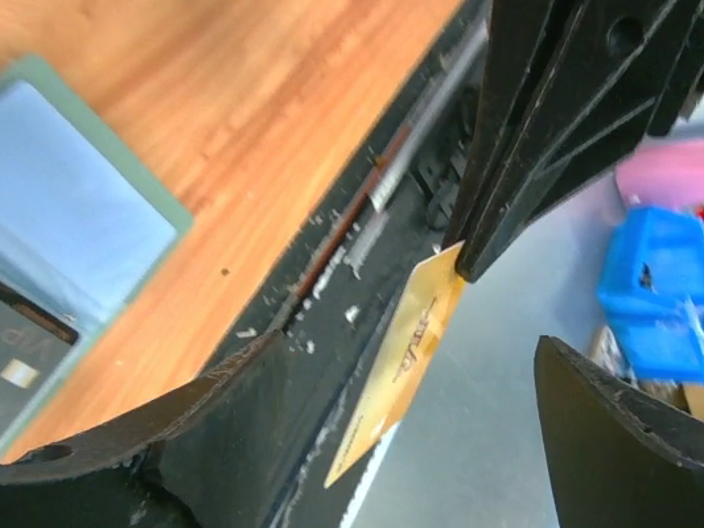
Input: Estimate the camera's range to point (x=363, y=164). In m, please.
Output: Approx. 0.420 metres.
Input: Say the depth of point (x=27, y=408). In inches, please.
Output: Approx. 10.0 inches.
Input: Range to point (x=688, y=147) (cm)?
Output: Approx. 72.6 centimetres.
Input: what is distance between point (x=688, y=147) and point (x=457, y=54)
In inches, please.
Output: Approx. 16.5 inches.
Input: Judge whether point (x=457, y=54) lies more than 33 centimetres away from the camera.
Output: Yes.
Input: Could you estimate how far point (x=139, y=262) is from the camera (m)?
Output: Approx. 0.291 metres.
